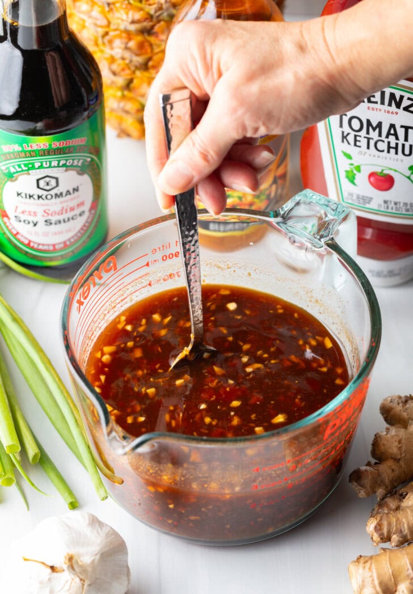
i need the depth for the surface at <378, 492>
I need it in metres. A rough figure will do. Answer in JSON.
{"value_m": 0.60}
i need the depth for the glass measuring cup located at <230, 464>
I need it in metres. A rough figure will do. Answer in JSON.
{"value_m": 0.54}
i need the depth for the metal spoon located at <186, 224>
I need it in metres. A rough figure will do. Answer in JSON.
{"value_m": 0.60}
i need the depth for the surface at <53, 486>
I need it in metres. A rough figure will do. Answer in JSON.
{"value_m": 0.64}
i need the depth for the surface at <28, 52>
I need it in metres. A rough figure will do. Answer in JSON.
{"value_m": 0.65}
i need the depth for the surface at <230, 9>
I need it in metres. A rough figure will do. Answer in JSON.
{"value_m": 0.68}
